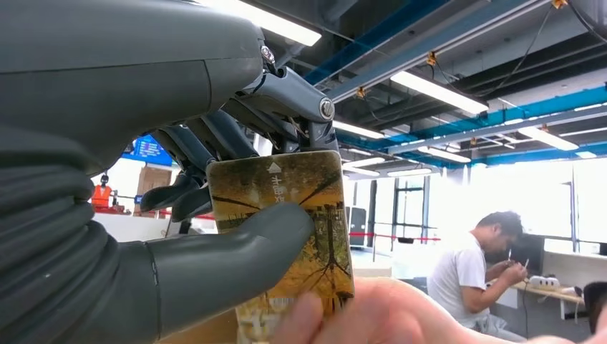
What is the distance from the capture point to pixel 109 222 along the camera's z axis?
143.1 cm
